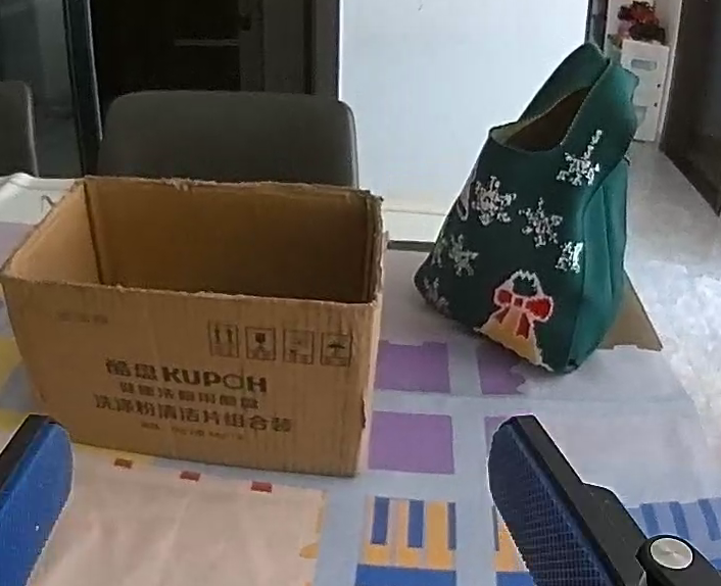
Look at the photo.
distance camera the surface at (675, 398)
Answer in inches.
I'd estimate 19.6 in.
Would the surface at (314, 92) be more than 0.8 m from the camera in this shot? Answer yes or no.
Yes.
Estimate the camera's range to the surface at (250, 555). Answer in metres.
The surface at (250, 555) sits about 0.362 m away.
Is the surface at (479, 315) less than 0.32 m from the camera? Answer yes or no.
No.
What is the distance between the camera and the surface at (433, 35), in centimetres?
That's 139.7 cm.
